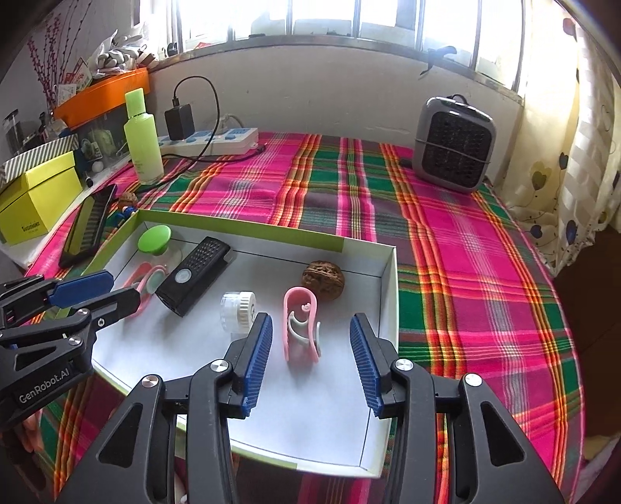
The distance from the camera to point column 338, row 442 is 4.2 inches.
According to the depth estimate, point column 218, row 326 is 6.1 inches from the camera.
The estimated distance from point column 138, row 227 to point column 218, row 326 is 5.6 inches.
